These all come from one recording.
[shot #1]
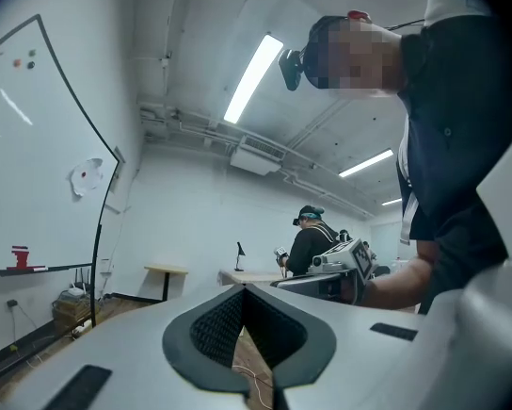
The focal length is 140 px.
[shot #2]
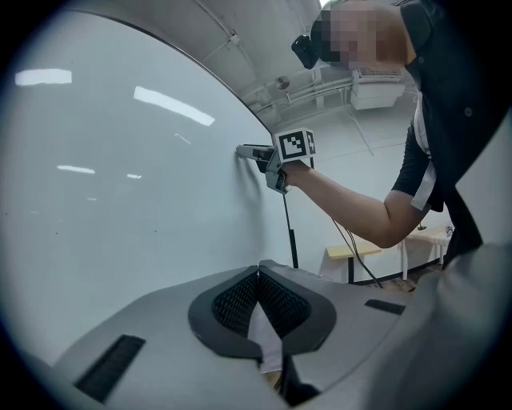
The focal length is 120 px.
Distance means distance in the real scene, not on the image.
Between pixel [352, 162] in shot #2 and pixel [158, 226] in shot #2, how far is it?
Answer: About 2.34 m.
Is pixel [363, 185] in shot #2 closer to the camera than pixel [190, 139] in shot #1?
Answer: Yes.
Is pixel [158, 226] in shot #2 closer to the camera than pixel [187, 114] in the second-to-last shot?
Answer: Yes.
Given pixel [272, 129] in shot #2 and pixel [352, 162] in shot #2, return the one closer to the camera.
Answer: Pixel [352, 162] in shot #2.
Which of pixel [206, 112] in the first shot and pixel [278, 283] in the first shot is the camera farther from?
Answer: Pixel [206, 112] in the first shot.
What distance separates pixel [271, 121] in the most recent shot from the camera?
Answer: About 2.04 m.
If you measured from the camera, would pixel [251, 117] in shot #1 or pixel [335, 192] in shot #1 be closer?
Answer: Pixel [251, 117] in shot #1.
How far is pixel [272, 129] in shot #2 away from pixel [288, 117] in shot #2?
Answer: About 0.39 m.
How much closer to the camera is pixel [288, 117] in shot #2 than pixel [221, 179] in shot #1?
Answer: 0.89 m.
